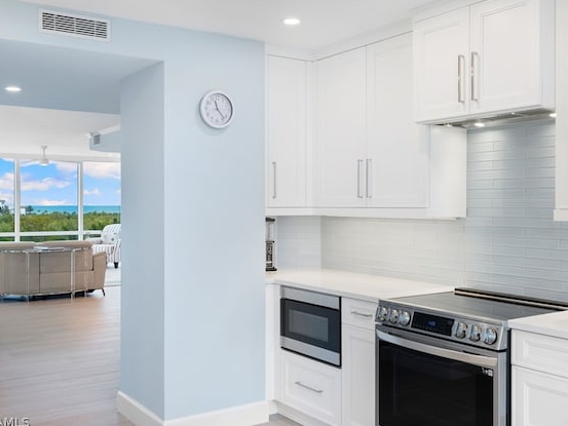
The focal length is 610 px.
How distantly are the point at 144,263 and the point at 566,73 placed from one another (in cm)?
266

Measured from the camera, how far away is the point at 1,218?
12741 mm

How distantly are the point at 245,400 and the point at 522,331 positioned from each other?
2065 millimetres

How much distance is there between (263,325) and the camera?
13.5 ft

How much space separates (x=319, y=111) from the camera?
4.30 meters

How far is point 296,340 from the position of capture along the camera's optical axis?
3.97 m

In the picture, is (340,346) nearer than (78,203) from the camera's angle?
Yes

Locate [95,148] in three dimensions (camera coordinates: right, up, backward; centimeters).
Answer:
(-302, 103, -982)

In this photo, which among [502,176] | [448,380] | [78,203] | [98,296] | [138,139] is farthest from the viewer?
[78,203]

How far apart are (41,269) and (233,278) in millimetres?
6620

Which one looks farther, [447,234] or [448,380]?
[447,234]

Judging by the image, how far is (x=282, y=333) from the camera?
13.4ft

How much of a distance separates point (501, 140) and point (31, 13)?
8.66ft

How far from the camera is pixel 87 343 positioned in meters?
6.53

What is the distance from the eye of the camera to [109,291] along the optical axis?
1056 cm

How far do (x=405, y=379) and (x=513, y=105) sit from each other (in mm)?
1432

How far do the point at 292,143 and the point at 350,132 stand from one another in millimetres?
449

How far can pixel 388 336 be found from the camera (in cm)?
315

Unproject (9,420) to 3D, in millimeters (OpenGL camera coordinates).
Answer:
(-1852, -1401, -4152)

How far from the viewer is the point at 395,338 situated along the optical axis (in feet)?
10.2

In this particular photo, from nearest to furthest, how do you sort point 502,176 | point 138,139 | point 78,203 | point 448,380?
point 448,380, point 502,176, point 138,139, point 78,203

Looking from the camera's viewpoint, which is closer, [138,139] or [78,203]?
[138,139]

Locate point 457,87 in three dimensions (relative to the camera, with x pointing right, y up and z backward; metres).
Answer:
(0.89, 0.64, -3.15)
